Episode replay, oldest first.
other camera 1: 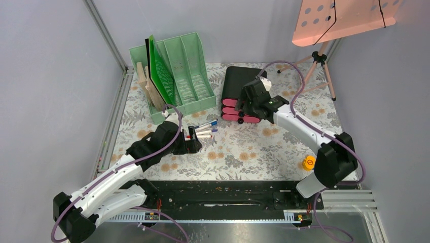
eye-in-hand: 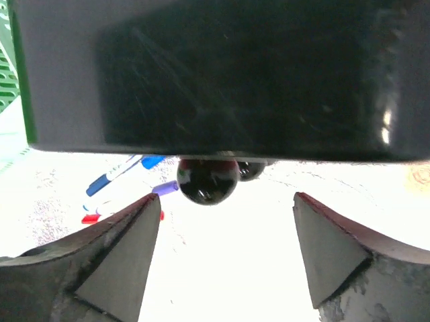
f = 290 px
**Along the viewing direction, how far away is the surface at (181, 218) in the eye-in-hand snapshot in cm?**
33.5

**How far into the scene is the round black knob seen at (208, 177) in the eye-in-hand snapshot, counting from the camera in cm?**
13.1

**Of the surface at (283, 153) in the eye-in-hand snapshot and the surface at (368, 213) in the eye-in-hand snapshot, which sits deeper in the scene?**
surface at (368, 213) in the eye-in-hand snapshot

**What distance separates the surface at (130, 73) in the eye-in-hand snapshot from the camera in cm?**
11.1

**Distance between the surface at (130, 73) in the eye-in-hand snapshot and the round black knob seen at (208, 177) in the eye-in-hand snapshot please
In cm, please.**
5.3

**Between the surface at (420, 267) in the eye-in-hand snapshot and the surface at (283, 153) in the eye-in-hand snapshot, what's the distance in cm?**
5.1

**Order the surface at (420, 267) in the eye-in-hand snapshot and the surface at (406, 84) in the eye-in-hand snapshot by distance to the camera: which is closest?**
surface at (420, 267) in the eye-in-hand snapshot

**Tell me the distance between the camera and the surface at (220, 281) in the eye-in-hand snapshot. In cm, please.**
32.9

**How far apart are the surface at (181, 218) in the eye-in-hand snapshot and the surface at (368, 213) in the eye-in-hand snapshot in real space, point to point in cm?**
19.6

